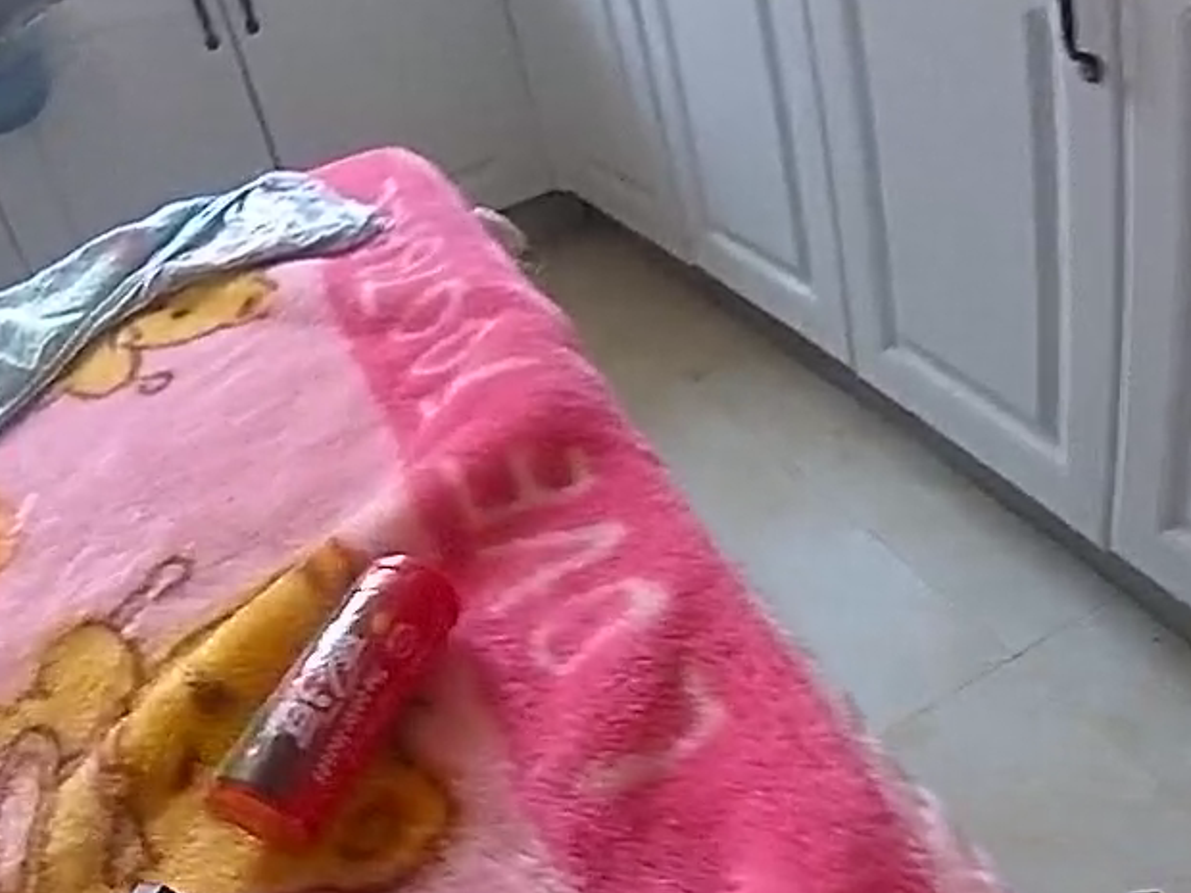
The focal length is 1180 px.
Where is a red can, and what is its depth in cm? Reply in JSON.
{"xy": [291, 771], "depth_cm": 29.4}
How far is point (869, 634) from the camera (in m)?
1.122
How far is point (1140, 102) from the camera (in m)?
0.705
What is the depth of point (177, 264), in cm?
63.0
